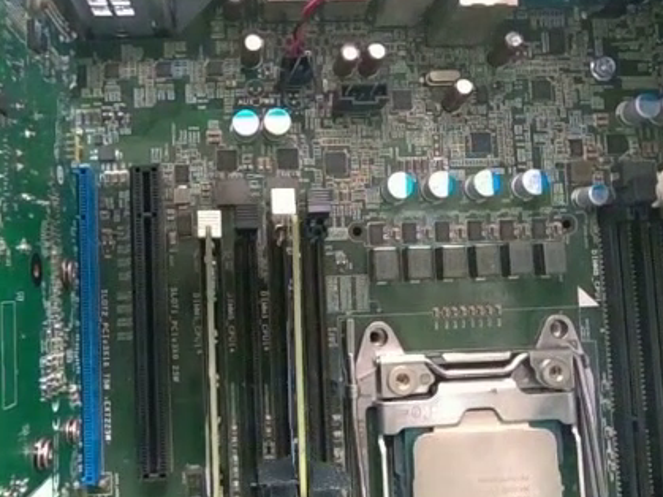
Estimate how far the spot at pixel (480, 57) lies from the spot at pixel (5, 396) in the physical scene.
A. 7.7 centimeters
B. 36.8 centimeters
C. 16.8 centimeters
C. 16.8 centimeters
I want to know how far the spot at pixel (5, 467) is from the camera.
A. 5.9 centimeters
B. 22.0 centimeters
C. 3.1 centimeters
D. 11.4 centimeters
D. 11.4 centimeters
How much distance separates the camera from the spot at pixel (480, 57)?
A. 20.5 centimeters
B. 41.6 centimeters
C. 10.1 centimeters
A. 20.5 centimeters
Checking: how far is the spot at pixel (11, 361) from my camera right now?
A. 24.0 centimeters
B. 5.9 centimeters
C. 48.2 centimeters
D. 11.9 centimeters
D. 11.9 centimeters
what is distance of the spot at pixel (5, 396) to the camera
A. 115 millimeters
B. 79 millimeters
A. 115 millimeters
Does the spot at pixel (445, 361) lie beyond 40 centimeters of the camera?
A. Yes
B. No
B. No
